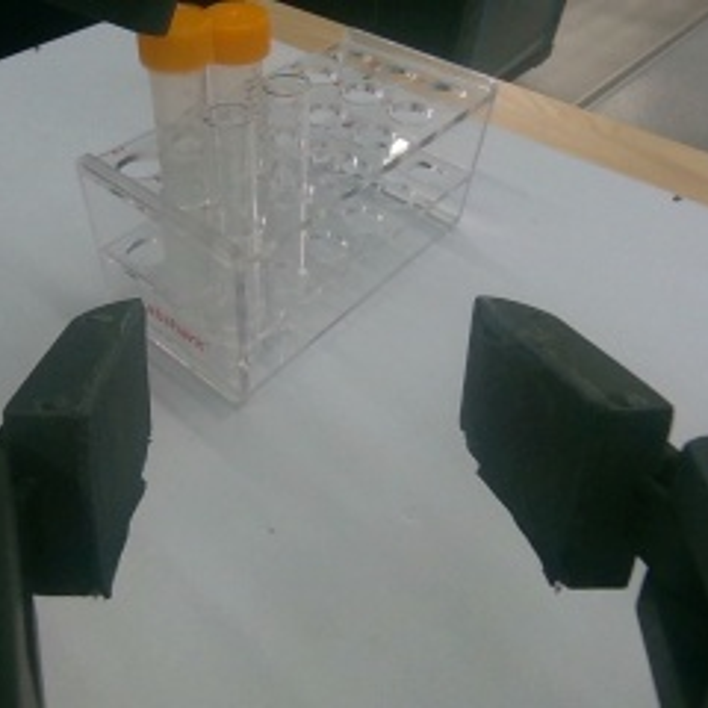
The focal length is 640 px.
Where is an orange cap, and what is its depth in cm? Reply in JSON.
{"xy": [181, 51], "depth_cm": 17.3}
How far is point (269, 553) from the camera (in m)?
0.204
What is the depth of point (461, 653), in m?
0.184
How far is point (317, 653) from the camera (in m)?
0.184
